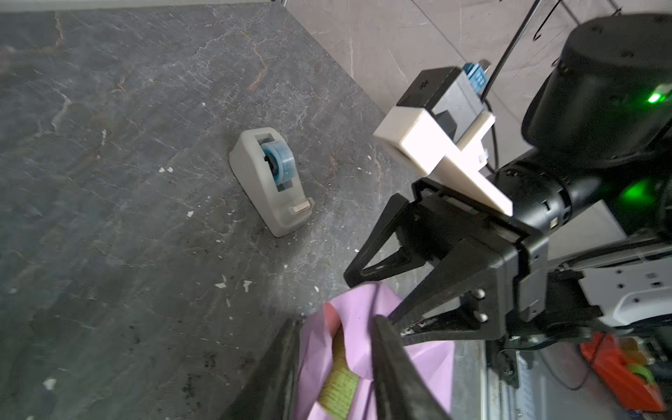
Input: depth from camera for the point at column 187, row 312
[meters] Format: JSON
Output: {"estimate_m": 0.204}
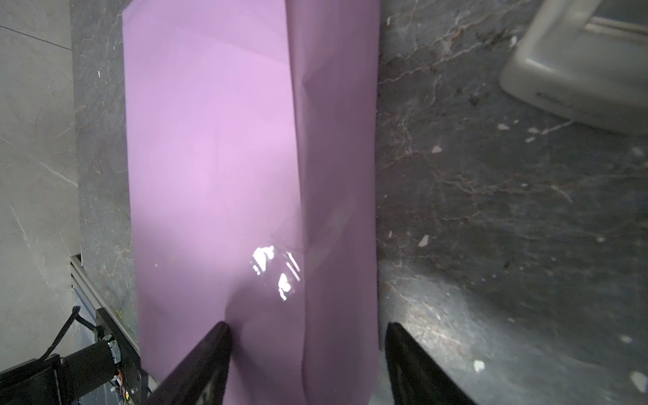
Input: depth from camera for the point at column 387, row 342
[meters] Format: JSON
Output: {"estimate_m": 0.093}
